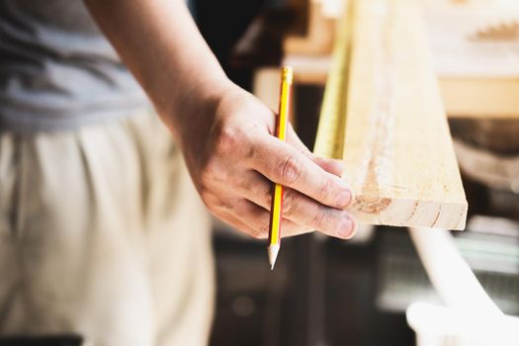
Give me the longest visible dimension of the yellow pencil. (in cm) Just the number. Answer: 17.6
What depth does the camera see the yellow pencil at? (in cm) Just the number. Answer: 82.4
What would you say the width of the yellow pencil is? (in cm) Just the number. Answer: 0.7
